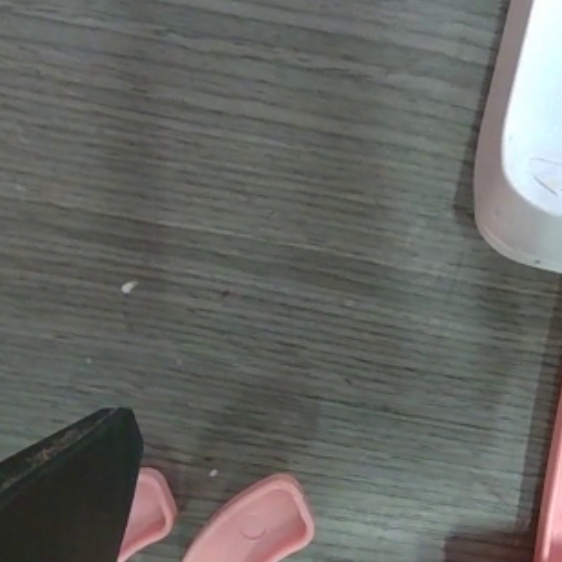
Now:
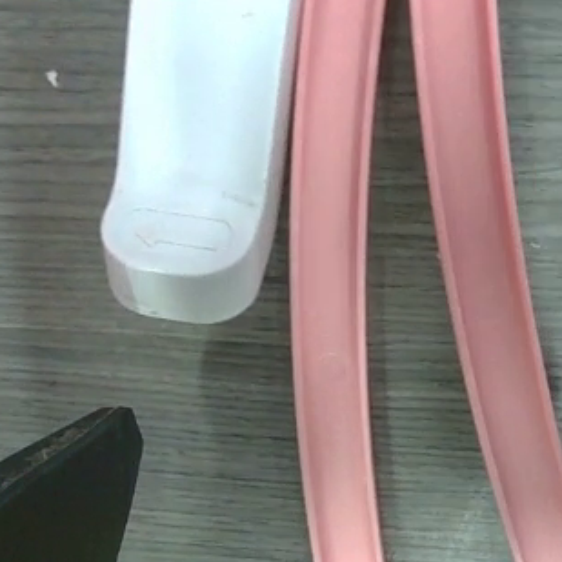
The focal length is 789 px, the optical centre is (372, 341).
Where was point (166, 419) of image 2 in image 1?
[339, 344]
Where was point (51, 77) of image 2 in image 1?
out of view
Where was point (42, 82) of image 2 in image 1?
out of view
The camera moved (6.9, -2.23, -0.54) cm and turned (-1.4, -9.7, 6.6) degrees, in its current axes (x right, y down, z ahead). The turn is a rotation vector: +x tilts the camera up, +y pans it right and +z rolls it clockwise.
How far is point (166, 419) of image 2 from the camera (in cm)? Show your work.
In image 1: (339, 344)
Lens distortion: small
With the camera's turn undone = (339, 344) rotated by (1.4, 9.7, -6.6) degrees = (472, 321)
Parallax in x = 472 - 166 = 306 px
Pixels from centre = 472 - 372 = 100 px
Depth = (focal length · move right - pixels from centre · move ahead) / parallax = (789 · 6.9 - 100 · (-0.54)) / 306 = (5444.1 - (-54)) / 306 = 5498.1 / 306 = 18.0 cm
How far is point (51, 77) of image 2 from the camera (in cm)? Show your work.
In image 1: out of view, so can't triangulate
Estimated depth ≈ 16.4 cm
